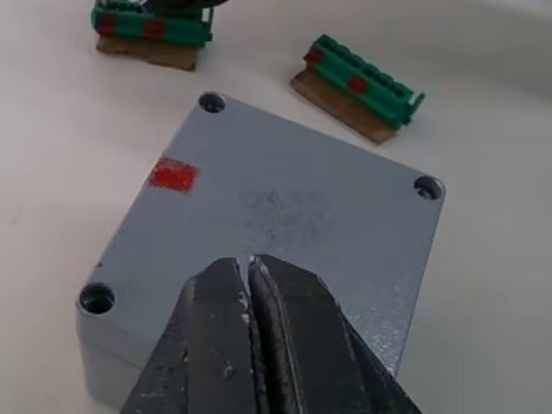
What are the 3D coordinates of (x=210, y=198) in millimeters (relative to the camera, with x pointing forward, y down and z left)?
(158, -2, 16)

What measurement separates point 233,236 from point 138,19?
0.116 metres

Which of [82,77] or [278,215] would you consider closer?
[278,215]

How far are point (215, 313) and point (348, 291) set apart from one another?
79 mm

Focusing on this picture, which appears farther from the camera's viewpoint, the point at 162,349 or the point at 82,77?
the point at 82,77

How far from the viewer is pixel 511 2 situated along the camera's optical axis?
0.287 m

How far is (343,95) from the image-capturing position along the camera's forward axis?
24.7 cm

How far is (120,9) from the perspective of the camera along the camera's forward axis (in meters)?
0.233

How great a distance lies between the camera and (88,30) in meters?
0.243

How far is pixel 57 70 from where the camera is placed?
23.4cm

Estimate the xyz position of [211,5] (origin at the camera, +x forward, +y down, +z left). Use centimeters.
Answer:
(25.2, -7.7, 2.5)

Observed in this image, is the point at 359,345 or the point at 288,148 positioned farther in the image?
the point at 288,148

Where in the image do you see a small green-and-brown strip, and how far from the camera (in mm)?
(150, 30), 235 mm

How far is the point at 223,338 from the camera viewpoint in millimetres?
72

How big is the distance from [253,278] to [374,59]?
0.187 metres

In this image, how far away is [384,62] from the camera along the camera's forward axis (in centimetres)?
25.7

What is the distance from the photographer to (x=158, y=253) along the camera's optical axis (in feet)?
0.481

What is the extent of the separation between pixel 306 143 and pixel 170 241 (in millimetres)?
47
